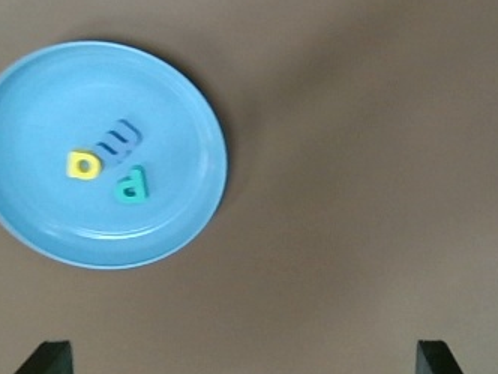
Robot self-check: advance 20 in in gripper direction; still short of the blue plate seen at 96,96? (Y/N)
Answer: N.
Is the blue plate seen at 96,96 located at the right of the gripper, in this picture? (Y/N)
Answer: N.
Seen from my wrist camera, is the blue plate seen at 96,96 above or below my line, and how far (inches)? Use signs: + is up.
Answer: +2.5
